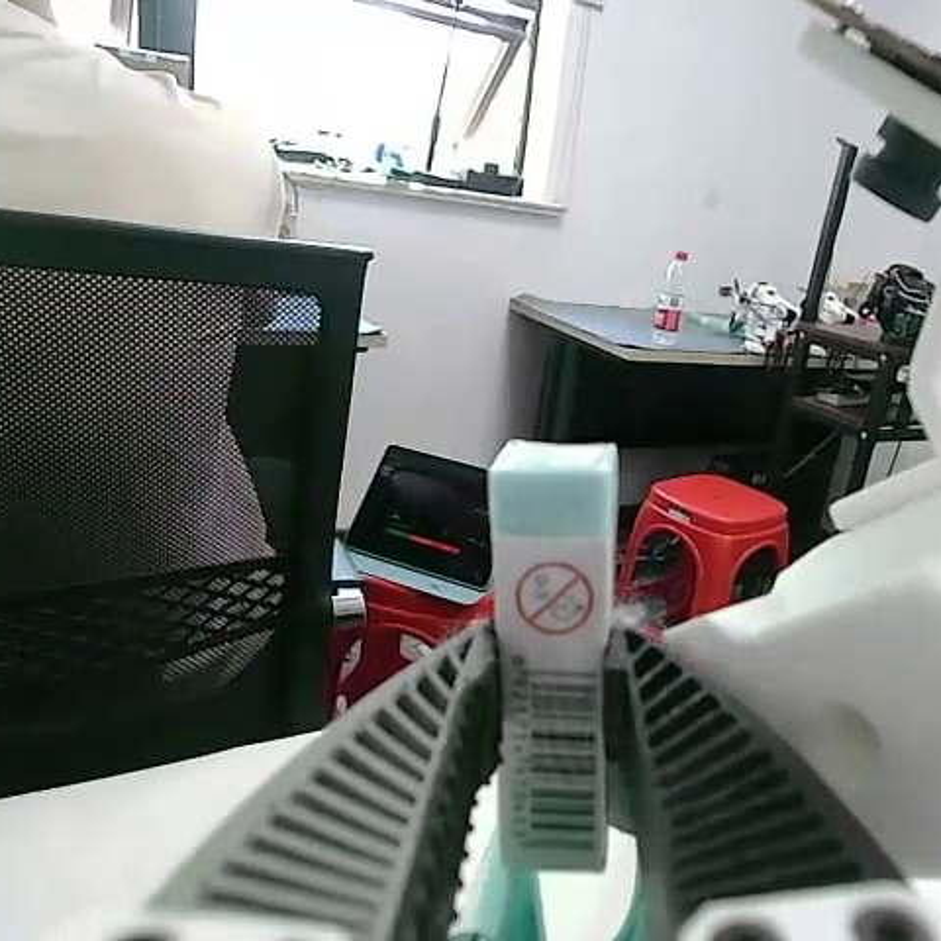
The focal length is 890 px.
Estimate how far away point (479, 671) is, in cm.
12.1
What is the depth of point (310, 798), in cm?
9.4
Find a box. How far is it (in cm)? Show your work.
Location: (553, 728)
Opposite edges: (500, 655), (604, 655)
Size in the image = 604 - 500 = 104 px
Physical size ≈ 1.5 cm
Distance = focal length · physical size / size in the image = 890 · 1.5 / 104 = 12.8 cm
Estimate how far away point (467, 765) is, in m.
0.109
